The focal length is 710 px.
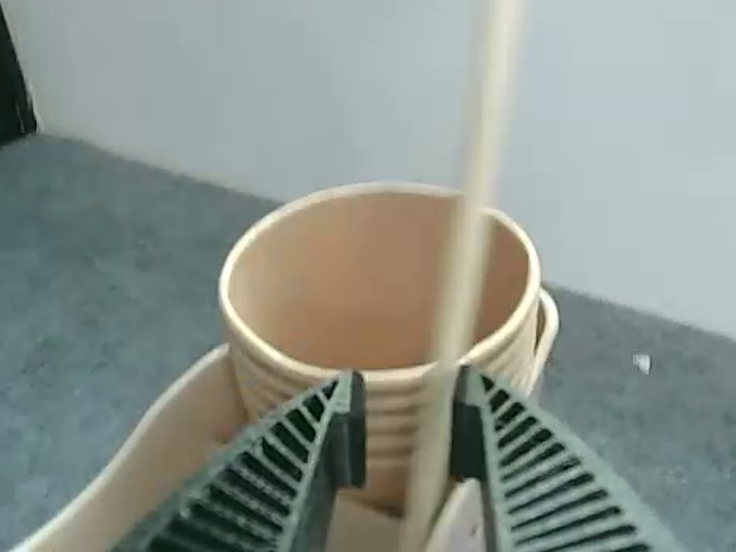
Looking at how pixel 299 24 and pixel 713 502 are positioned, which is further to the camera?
pixel 299 24

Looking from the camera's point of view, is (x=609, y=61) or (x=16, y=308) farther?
(x=16, y=308)

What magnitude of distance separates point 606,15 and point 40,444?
37.4cm

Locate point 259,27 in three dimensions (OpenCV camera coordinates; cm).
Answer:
(-7.8, -18.0, 52.1)

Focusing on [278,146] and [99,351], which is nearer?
[99,351]

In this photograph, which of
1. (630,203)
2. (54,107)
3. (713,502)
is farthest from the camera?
(54,107)

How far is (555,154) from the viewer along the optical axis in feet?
1.422

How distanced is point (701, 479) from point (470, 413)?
0.291 metres

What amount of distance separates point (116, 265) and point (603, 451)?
35.1cm

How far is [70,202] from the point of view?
1.979 feet

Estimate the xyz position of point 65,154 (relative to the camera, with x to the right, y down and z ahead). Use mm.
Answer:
(-274, -111, 676)

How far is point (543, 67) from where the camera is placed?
411mm

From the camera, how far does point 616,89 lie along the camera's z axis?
39.3 cm

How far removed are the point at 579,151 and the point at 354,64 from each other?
0.168 meters

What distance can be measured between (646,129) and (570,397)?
159 mm

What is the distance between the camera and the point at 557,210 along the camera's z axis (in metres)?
0.452

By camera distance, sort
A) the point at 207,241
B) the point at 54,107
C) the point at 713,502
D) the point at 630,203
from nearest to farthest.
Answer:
the point at 713,502
the point at 630,203
the point at 207,241
the point at 54,107

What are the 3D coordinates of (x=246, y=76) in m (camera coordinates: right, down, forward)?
(-0.092, -0.152, 0.552)

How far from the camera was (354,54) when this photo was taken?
485 mm

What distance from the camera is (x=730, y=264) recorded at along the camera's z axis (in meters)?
0.406

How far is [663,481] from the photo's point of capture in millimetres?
349

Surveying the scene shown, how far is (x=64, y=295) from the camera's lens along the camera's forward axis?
496 millimetres

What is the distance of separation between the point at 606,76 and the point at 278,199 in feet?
0.981
